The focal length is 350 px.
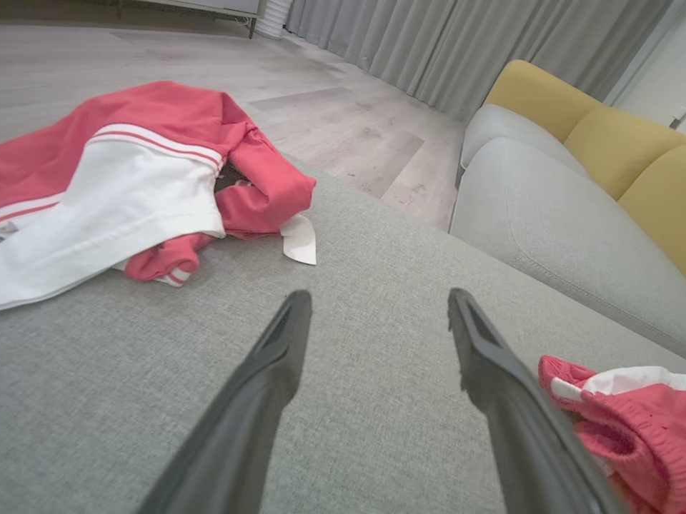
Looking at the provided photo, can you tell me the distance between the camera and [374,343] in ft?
0.733

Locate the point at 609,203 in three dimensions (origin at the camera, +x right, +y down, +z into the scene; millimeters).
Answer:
(872, -179, 1057)

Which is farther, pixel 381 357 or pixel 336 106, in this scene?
pixel 336 106

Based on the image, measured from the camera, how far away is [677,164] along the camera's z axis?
1113mm

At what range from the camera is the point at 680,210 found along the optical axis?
3.241 ft

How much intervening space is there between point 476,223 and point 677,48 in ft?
8.791

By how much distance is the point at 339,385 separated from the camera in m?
0.192

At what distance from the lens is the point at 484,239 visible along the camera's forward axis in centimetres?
67.1

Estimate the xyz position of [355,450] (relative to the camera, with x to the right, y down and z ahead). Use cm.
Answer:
(0.6, 9.6, 16.9)

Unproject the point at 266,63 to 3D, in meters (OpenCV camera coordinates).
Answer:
(-0.465, -1.201, 2.251)

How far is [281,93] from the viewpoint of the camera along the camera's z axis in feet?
6.208

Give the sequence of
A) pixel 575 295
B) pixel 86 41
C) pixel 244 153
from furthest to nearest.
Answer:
pixel 86 41, pixel 575 295, pixel 244 153

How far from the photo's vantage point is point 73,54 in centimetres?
134.6

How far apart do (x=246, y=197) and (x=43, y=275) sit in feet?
0.385

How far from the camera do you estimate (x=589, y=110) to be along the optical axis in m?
2.230

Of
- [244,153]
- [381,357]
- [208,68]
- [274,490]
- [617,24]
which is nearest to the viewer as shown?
[274,490]

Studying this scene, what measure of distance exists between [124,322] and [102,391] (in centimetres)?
3.9

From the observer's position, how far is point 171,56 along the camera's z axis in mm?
1693

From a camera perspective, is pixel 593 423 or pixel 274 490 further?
pixel 593 423

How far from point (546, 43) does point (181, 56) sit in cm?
291.0

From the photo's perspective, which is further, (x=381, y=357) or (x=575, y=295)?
(x=575, y=295)

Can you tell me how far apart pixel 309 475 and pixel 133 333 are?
11.2 centimetres

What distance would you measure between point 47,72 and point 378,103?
1902 millimetres
